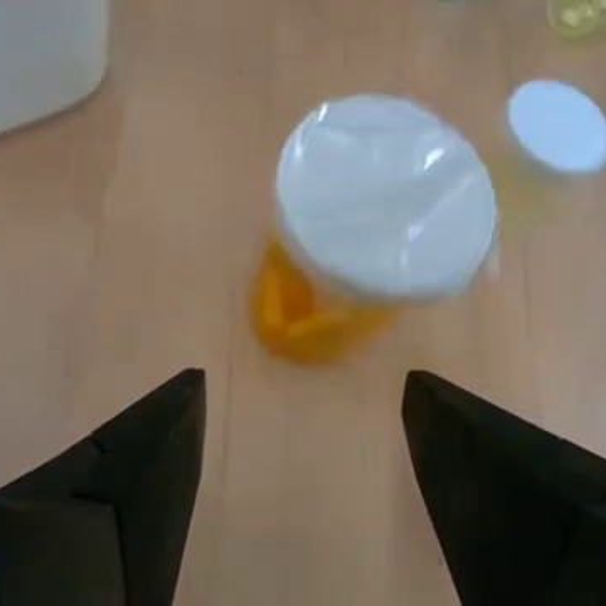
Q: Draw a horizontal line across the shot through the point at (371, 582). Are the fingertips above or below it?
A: Above.
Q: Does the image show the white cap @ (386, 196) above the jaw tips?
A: Yep.
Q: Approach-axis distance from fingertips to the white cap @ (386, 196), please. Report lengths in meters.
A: 0.011 m.
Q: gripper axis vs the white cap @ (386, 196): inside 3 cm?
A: nope
